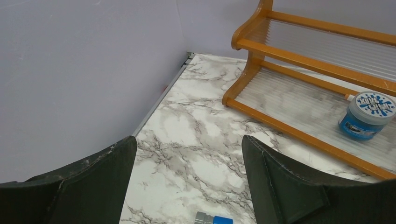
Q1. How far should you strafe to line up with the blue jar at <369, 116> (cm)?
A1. Right by 29.6 cm.

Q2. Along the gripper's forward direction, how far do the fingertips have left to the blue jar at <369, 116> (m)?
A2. Approximately 0.131 m.

